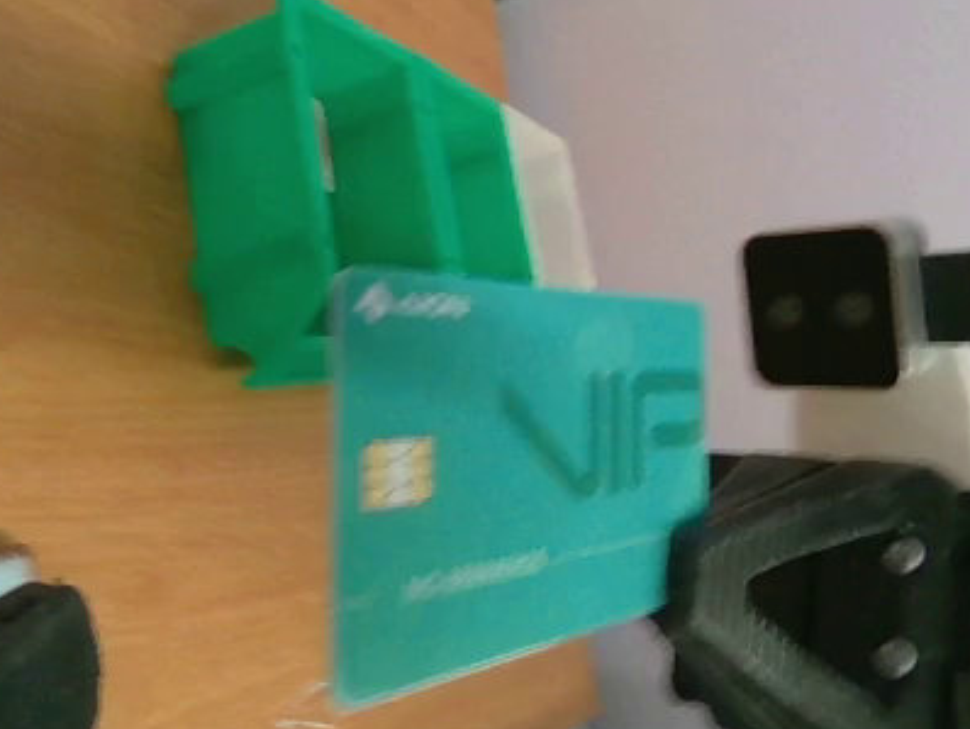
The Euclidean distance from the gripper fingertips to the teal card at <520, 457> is 46 millimetres.
